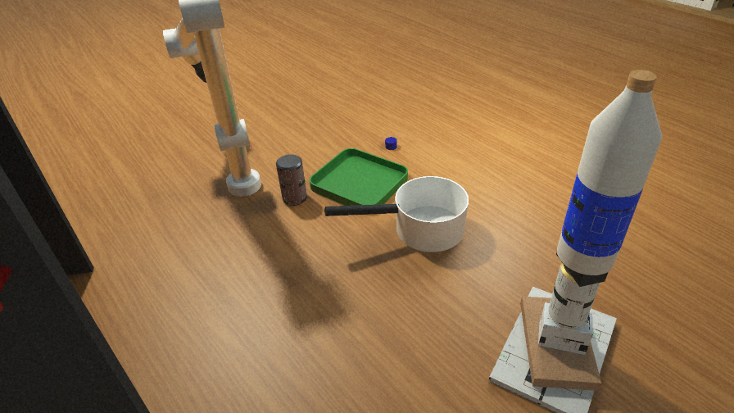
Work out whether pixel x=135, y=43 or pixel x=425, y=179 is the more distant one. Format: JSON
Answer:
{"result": "pixel x=135, y=43"}
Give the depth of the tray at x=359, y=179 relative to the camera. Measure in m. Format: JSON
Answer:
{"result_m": 1.44}
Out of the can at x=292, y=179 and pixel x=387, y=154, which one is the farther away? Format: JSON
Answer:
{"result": "pixel x=387, y=154"}
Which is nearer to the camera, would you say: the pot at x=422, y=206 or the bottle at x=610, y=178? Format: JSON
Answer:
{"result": "bottle"}
